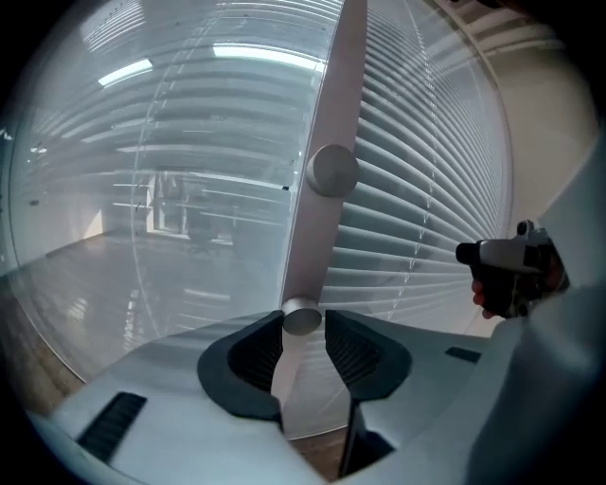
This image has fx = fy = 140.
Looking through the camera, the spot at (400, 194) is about 147mm away.
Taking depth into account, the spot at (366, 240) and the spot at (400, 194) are 71mm apart.
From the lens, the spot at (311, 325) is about 101mm away.
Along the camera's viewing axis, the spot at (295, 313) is 98mm out.
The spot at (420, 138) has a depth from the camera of 135mm.
